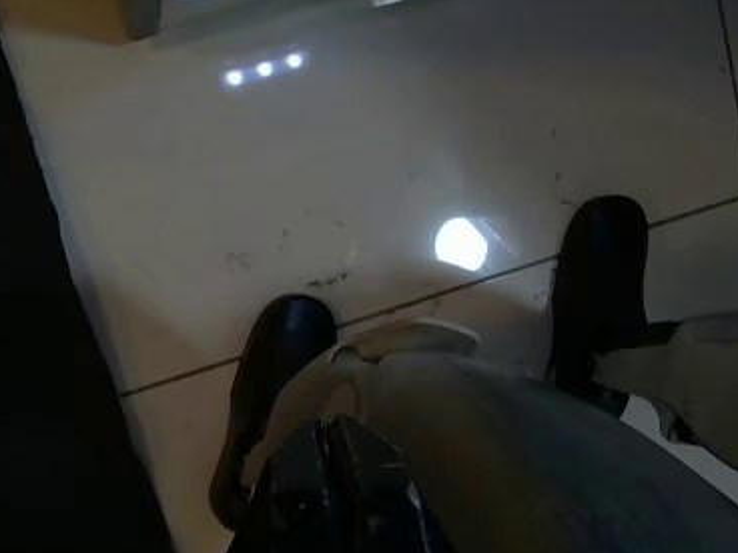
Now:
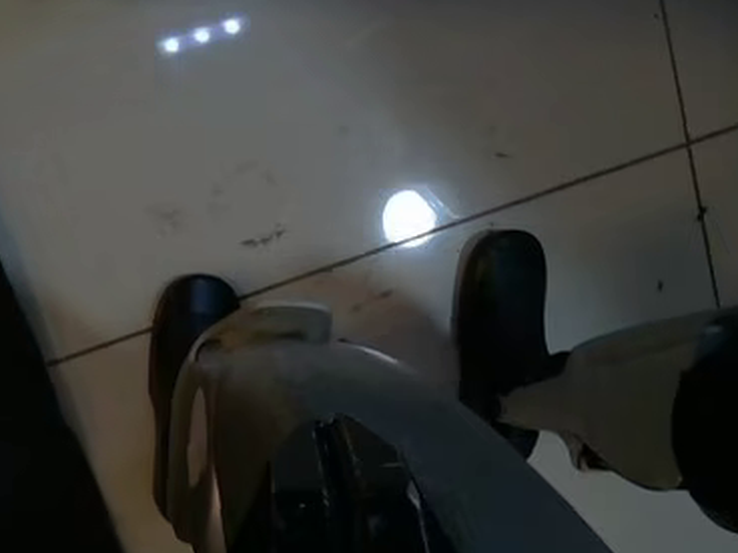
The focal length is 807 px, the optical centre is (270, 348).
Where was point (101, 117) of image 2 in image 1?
[178, 161]
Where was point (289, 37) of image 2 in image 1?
[359, 87]
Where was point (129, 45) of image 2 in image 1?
[207, 93]
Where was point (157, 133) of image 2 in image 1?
[230, 177]
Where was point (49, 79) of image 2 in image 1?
[131, 125]
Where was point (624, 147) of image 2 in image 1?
[688, 195]
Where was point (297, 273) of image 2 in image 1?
[361, 313]
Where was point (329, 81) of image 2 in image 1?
[396, 129]
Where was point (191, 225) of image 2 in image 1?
[260, 264]
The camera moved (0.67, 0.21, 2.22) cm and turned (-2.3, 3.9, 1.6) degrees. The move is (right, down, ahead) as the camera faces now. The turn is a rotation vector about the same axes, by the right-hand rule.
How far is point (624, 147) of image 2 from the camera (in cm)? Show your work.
Match in image 1: (688, 195)
Lens distortion: small
With the camera's turn undone = (688, 195) rotated by (2.3, -3.9, -1.6) degrees = (619, 156)
Shift in y = 156 - 147 = 9 px, too small to triangulate
Depth by eye ≈ 65.5 cm
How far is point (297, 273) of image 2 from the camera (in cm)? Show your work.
Match in image 1: (361, 313)
Lens distortion: small
With the camera's turn undone = (361, 313) rotated by (2.3, -3.9, -1.6) degrees = (304, 279)
Shift in x = 304 - 297 = 7 px, too small to triangulate
Depth by eye ≈ 62.1 cm
